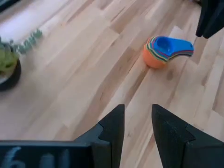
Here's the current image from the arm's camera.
<question>Depth estimate for the spot at pixel (x=50, y=57), please.</question>
<answer>39.8 centimeters</answer>
<question>What's the straight distance from the spot at pixel (x=129, y=92) over to the blue cup at (x=167, y=45)?</question>
<answer>16.5 centimeters</answer>
<question>Looking at this photo, what's the depth of the blue cup at (x=167, y=45)?</question>
<answer>39.4 centimeters</answer>
<question>Say whether the spot at pixel (x=26, y=84) is located less than 90 centimeters from the camera that shot this.</question>
<answer>Yes</answer>
<question>Distance from camera to the spot at pixel (x=129, y=67): does it exceed 100 centimeters?</question>
<answer>No</answer>
<question>Is the spot at pixel (x=98, y=40) more distant from the camera than 20 centimeters?</question>
<answer>Yes</answer>
